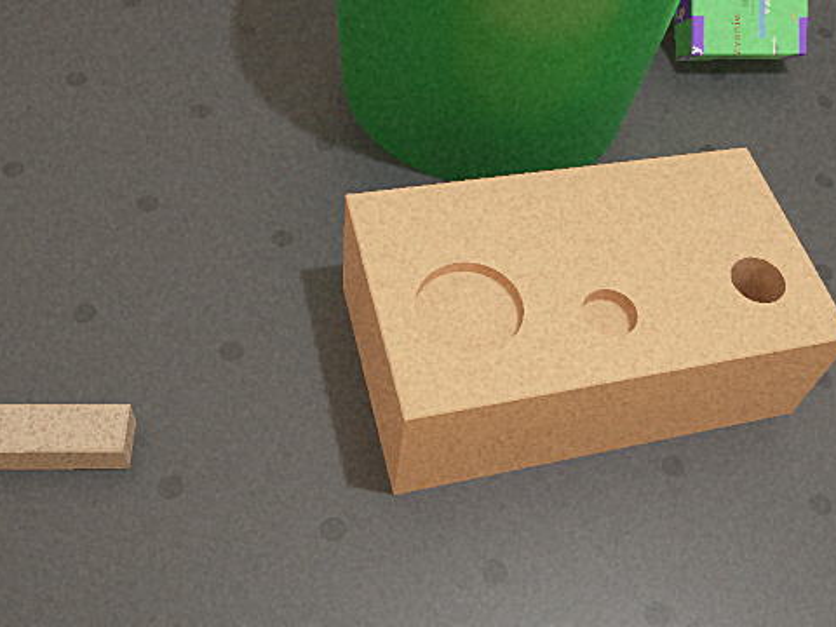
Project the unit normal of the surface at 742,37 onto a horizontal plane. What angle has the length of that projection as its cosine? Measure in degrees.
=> 48 degrees
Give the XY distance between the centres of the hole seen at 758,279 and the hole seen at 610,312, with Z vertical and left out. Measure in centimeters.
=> 4.7 cm
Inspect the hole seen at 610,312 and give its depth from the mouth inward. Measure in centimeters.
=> 0.5 cm
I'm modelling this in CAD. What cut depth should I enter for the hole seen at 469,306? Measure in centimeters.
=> 0.4 cm
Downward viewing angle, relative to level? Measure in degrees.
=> 55 degrees
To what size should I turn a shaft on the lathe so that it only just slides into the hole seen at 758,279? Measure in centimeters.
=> 1.6 cm
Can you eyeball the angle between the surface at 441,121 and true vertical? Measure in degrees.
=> 5 degrees
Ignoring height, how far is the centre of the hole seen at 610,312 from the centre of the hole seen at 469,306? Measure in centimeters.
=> 3.8 cm
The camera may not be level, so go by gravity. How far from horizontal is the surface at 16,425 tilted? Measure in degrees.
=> 0 degrees
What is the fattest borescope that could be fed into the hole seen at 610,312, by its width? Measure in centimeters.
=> 1.6 cm
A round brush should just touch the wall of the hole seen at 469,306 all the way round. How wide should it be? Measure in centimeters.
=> 2.9 cm
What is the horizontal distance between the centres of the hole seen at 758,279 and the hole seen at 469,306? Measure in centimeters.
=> 8.4 cm
